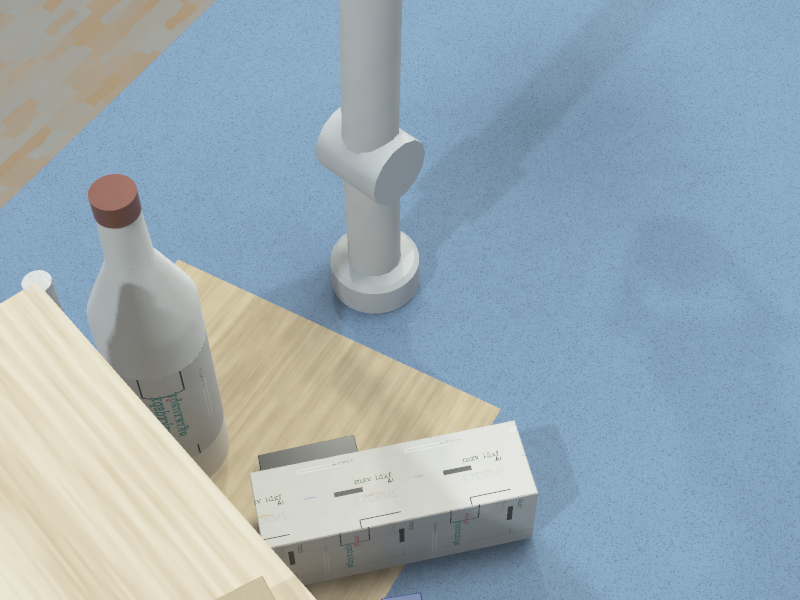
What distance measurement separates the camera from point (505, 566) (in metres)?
1.01

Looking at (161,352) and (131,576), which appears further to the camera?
(161,352)

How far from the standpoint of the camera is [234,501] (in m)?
1.05

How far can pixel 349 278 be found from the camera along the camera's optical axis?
1.13 metres

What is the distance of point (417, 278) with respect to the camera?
45.46 inches

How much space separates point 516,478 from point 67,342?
14.15 inches

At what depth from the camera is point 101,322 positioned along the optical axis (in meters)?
0.91

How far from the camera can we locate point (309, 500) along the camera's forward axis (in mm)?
970

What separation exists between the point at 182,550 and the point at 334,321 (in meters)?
0.48

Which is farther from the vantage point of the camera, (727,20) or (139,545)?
(727,20)

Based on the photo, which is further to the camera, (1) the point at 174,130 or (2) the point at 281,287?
(1) the point at 174,130

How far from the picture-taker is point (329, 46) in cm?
135.2

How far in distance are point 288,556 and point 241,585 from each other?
292 mm

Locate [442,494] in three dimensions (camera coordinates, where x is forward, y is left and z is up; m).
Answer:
(0.971, -0.030, -0.138)

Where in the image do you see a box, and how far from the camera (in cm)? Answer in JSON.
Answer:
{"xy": [397, 503], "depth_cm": 96.7}

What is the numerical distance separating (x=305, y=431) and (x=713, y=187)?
0.44m

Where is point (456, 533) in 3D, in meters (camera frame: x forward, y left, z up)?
(0.993, -0.041, -0.169)

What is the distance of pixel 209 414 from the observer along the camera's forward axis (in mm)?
1006
